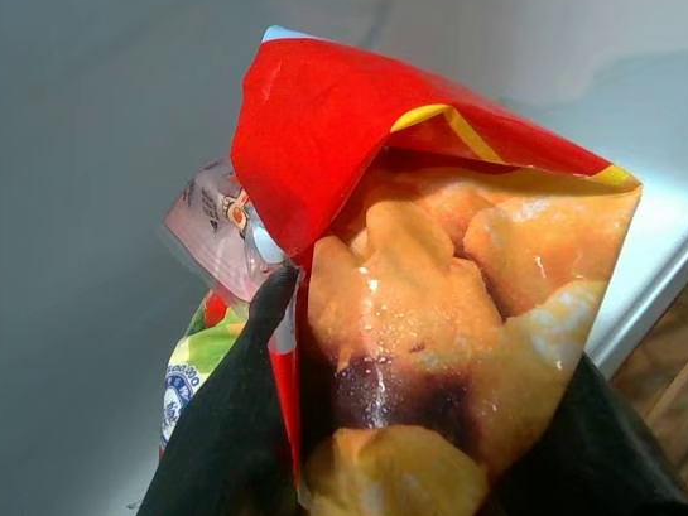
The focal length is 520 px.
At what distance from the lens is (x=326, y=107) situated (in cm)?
6.8

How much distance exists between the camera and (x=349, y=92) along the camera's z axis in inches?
2.63

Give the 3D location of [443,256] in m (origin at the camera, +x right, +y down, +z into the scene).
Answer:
(0.012, 0.000, 0.062)

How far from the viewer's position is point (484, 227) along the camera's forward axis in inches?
2.48

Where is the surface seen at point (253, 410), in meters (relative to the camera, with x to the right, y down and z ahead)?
(-0.011, 0.018, 0.061)

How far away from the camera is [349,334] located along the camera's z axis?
6.1cm

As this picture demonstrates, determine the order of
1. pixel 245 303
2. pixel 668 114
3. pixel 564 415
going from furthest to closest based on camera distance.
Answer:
pixel 668 114 → pixel 245 303 → pixel 564 415

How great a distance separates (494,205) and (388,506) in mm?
37

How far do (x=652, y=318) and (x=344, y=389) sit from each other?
0.686 ft

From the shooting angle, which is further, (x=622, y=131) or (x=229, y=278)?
(x=622, y=131)

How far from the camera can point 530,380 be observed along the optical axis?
0.190 ft

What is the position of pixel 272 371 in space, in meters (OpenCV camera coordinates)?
(-0.009, 0.014, 0.064)

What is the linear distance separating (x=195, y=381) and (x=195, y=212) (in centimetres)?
4.3

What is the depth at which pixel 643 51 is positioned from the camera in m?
0.213

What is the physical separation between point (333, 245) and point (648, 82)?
0.221 m

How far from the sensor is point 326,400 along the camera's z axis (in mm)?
62

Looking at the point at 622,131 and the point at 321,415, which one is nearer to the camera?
the point at 321,415

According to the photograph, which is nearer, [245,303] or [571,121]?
[245,303]

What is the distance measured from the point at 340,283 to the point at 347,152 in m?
0.016

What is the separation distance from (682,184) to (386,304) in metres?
0.238

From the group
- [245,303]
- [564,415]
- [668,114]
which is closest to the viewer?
[564,415]

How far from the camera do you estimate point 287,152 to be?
0.072m

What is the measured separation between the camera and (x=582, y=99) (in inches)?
9.87
